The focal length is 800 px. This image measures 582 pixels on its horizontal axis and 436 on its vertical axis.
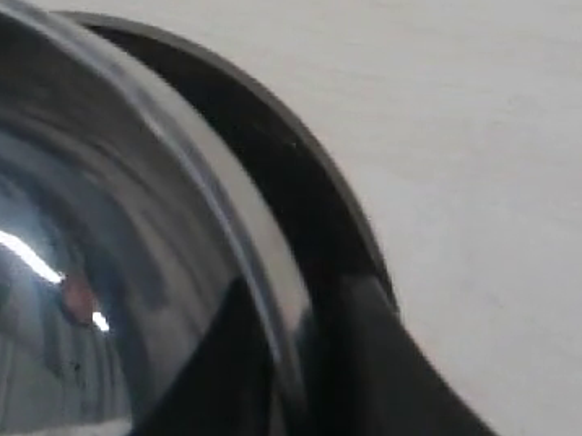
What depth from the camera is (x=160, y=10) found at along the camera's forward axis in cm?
21.6

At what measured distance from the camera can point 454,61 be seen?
0.200 metres

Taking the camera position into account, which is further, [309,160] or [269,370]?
[309,160]

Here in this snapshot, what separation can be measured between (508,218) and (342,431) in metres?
0.123

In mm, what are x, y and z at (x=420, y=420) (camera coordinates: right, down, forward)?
(12, 19, 80)

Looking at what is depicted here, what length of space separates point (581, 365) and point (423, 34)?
0.288 ft

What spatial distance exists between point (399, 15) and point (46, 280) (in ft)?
0.361

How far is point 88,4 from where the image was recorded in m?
0.220

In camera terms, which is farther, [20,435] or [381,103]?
[381,103]

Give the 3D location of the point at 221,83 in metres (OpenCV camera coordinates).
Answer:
(-0.018, -0.036, 0.211)

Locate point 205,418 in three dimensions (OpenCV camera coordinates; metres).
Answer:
(-0.008, 0.019, 0.082)

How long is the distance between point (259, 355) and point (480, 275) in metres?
0.113

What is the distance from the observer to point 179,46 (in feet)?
0.704

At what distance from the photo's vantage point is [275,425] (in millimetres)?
86

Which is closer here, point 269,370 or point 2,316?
point 269,370

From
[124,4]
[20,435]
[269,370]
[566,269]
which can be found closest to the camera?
[269,370]

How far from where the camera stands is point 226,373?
91mm

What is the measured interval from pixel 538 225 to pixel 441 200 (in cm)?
2.4

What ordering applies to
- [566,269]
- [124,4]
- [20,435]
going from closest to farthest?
[20,435] < [566,269] < [124,4]

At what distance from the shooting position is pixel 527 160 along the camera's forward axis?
195mm

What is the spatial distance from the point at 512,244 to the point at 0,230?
0.116m

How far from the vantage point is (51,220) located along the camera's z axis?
0.153m

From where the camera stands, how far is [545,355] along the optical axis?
0.630ft
